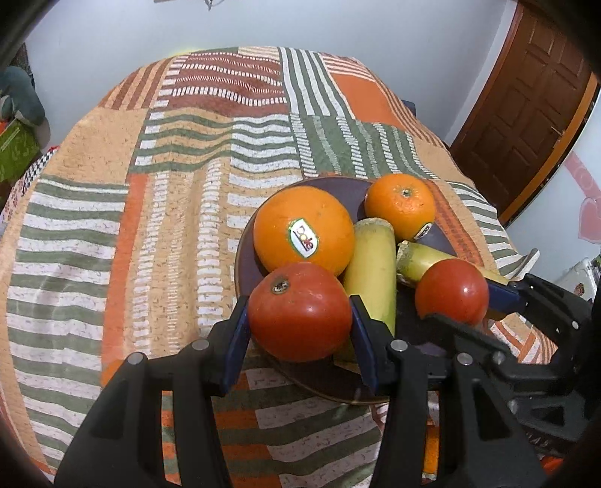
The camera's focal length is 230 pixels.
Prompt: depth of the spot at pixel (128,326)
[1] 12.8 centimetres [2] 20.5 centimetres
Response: 1

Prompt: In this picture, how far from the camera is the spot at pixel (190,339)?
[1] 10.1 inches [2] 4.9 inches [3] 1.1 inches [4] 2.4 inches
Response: 2

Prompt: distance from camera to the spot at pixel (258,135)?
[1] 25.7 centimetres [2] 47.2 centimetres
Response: 1

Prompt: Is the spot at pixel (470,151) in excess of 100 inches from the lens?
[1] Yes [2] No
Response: 2

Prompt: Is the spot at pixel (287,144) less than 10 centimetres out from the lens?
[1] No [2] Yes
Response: 1

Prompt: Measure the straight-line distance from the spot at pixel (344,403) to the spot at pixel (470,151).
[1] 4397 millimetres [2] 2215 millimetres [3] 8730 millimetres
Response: 2

